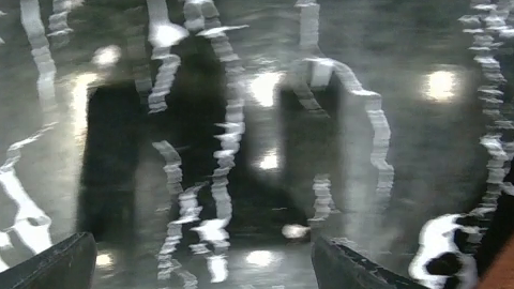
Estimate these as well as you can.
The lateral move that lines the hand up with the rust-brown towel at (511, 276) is 11.5 centimeters to the right.
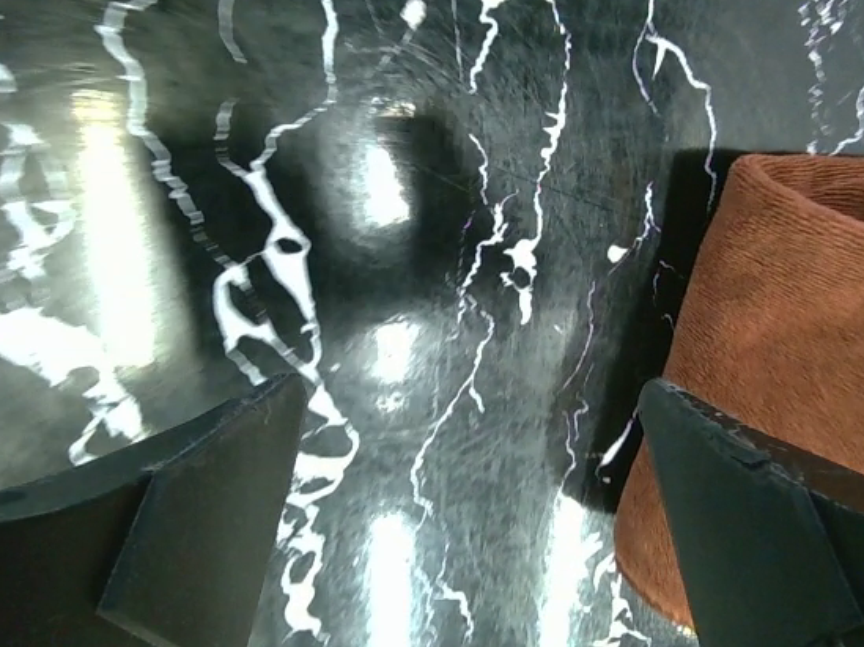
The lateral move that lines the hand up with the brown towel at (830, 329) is 9.1 centimeters to the right.
